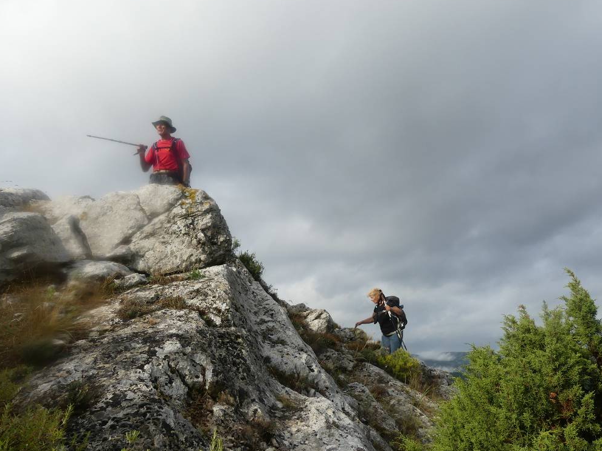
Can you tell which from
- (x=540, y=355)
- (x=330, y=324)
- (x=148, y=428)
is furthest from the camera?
(x=330, y=324)

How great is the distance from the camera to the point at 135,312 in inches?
234

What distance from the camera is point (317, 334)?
11.2 metres

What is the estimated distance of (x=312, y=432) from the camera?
4899 mm

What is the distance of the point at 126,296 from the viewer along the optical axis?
6668mm

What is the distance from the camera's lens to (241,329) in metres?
6.26

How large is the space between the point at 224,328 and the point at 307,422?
80.4 inches

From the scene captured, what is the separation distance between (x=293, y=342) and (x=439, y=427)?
345 cm

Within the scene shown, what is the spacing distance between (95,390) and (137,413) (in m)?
0.66

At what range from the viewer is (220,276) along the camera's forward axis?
24.6ft

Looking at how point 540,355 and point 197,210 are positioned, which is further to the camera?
point 197,210

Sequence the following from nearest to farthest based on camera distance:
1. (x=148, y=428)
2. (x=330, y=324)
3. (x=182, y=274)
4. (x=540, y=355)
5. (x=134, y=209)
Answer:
(x=148, y=428) → (x=540, y=355) → (x=182, y=274) → (x=134, y=209) → (x=330, y=324)

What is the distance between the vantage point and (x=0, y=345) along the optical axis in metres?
4.45

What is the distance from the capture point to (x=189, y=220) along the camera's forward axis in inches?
337

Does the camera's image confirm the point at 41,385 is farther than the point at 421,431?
No

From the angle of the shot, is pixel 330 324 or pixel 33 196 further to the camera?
pixel 330 324

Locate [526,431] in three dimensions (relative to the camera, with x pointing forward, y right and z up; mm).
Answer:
(4095, 2751, -2520)

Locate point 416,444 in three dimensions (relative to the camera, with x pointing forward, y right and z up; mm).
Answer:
(5153, 1773, -3361)

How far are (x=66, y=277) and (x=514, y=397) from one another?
8.12m

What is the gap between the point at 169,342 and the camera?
4.93m

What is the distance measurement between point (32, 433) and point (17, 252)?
491 cm

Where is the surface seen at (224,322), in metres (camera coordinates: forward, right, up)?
(6.08, -1.38, -1.75)

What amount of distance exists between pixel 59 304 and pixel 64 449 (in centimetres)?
360
